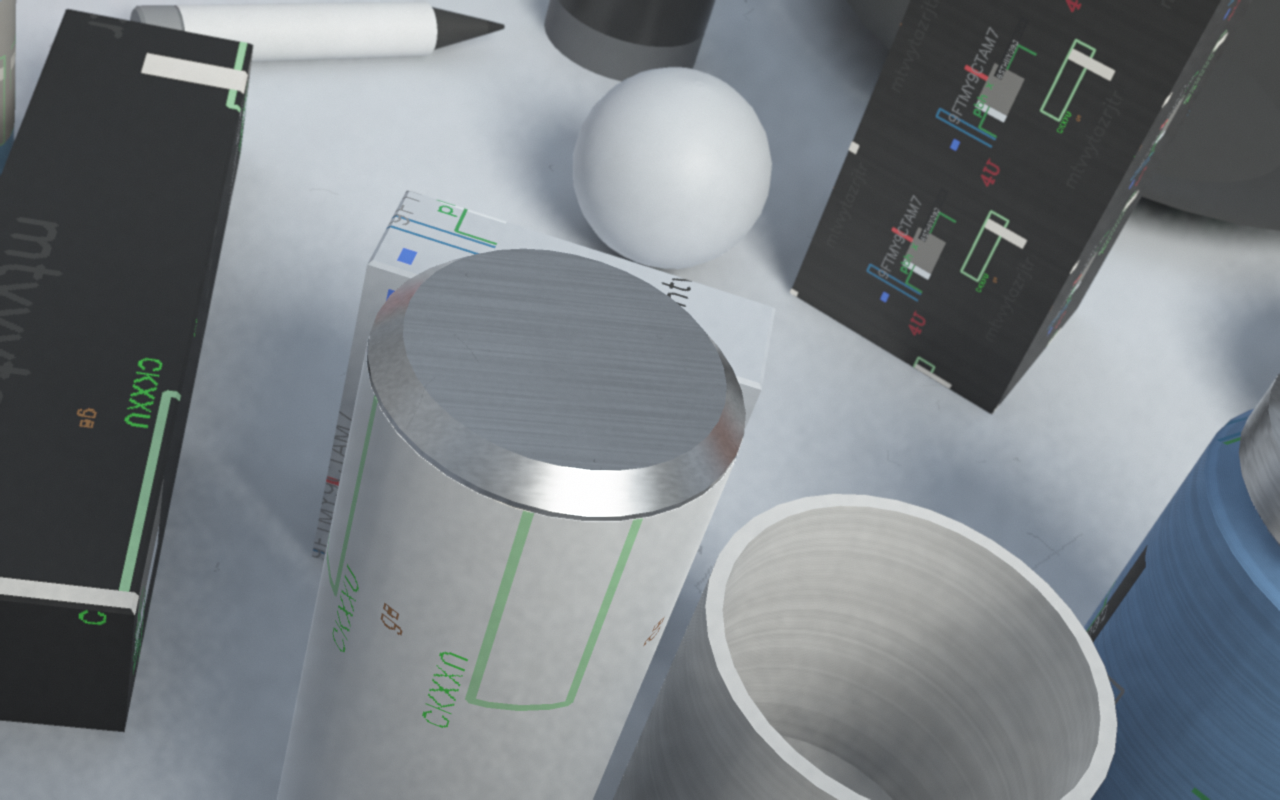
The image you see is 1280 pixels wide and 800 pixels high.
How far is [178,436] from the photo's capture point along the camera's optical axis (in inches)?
13.62

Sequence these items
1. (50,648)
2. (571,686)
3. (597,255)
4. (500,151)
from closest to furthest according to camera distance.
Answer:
(571,686)
(50,648)
(597,255)
(500,151)

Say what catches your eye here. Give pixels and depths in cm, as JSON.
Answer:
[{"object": "box", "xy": [103, 344], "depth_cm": 33.4}, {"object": "marker", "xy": [324, 27], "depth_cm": 49.3}]

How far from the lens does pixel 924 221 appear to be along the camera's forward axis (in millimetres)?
441

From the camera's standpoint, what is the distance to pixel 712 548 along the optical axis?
0.390 metres

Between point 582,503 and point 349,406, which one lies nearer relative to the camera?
point 582,503

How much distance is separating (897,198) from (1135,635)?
0.544 ft

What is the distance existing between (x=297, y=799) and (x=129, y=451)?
8.7 cm

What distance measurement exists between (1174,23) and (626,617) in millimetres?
238

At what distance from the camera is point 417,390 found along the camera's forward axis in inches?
8.07

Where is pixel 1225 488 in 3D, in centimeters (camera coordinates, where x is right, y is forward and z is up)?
(10.9, 29.8, -1.6)

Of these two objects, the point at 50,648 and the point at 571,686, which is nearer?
the point at 571,686

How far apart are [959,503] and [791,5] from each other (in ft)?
0.873

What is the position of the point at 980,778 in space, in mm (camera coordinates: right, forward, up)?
(67, 317, -75)

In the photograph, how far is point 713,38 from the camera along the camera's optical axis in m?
0.584

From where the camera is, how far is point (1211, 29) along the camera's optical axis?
1.280 feet

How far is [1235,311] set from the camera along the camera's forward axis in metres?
0.538

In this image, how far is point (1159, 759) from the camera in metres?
0.309
